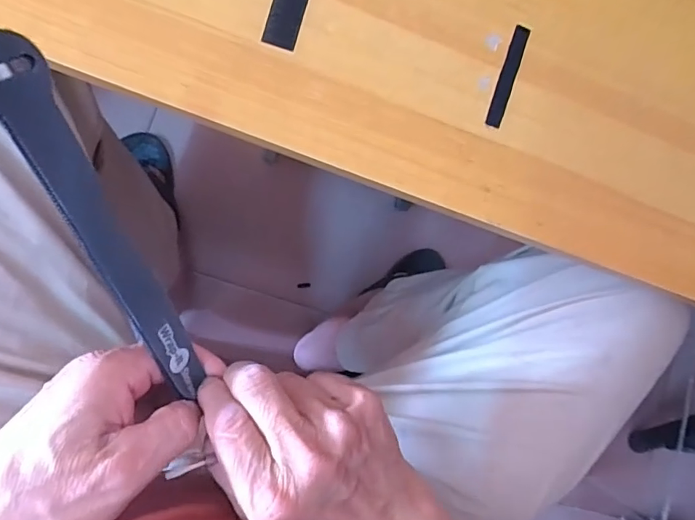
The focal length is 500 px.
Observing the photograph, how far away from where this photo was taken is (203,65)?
0.286 m

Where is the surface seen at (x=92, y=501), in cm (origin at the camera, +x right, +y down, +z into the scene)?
(-10.6, 10.1, 20.8)

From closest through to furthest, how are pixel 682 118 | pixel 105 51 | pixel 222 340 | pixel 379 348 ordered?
pixel 105 51
pixel 682 118
pixel 379 348
pixel 222 340

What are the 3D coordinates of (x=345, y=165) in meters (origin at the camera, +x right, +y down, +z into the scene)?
(-0.001, -0.056, 0.297)

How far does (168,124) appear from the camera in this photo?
76.8cm

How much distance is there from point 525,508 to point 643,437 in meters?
0.658

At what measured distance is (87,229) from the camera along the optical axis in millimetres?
210

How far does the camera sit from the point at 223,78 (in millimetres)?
286

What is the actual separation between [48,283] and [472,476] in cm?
31.8

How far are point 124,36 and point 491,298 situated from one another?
32.3 centimetres

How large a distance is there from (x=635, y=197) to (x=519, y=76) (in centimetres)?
11.3

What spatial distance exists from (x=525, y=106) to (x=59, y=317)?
0.333 meters

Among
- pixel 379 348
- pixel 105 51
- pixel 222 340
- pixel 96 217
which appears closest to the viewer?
pixel 96 217

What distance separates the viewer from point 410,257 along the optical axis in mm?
820

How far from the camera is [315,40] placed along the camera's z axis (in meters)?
0.297

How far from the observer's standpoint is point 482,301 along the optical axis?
424 mm

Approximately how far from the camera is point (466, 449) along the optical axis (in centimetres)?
36.1

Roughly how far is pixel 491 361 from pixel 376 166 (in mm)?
179

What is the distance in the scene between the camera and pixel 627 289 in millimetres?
356

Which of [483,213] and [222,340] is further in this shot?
[222,340]

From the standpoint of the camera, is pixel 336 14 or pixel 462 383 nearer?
pixel 336 14

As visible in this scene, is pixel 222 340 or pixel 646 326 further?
pixel 222 340

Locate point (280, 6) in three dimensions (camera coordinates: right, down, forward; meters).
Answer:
(-0.039, -0.150, 0.295)
